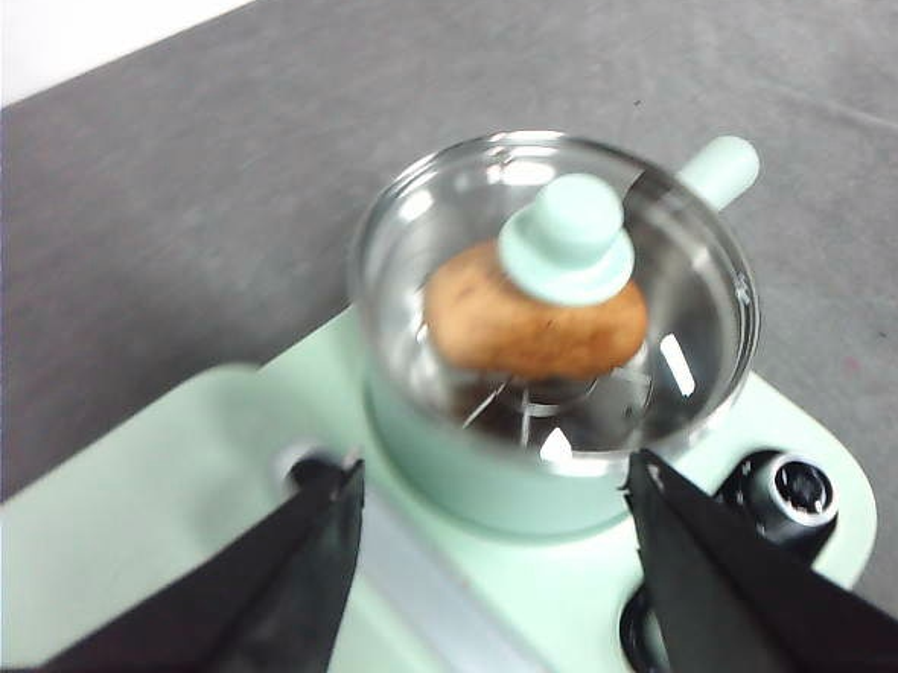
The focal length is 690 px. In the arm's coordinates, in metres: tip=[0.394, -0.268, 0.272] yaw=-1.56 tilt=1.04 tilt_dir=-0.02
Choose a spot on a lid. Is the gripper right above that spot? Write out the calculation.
Lid: at (670, 268)
Spot straight below the gripper: (481, 641)
Gap right in the image ≈ 0.082 m
Gap up in the image ≈ 0.151 m
Image right, in the arm's axes = (cos(yaw), sin(yaw)) = (cos(-1.56), sin(-1.56)) = (0.011, -1.000)
Image up, in the arm's axes = (-sin(yaw), cos(yaw)) = (1.000, 0.011)
Move = gap right × image right + gap up × image up = 0.082 × (0.011, -1.000) + 0.151 × (1.000, 0.011) = (0.152, -0.080) m
Target = tip + move = (0.394, -0.268) + (0.152, -0.080) = (0.546, -0.348) m
Distance to move = √(0.152² + (-0.080)²) = 0.172 m
Lined up (within 0.02 m)? 0.172 ≥ 0.02, so no
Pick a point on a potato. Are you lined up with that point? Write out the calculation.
Potato: at (518, 325)
Spot straight below the gripper: (481, 641)
Gap right in the image ≈ 0.012 m
Gap up in the image ≈ 0.110 m
Image right, in the arm's axes = (cos(yaw), sin(yaw)) = (cos(-1.56), sin(-1.56)) = (0.011, -1.000)
Image up, in the arm's axes = (-sin(yaw), cos(yaw)) = (1.000, 0.011)
Move = gap right × image right + gap up × image up = 0.012 × (0.011, -1.000) + 0.110 × (1.000, 0.011) = (0.110, -0.011) m
Target = tip + move = (0.394, -0.268) + (0.110, -0.011) = (0.504, -0.279) m
Distance to move = √(0.110² + (-0.011)²) = 0.111 m
Lined up (within 0.02 m)? 0.111 ≥ 0.02, so no
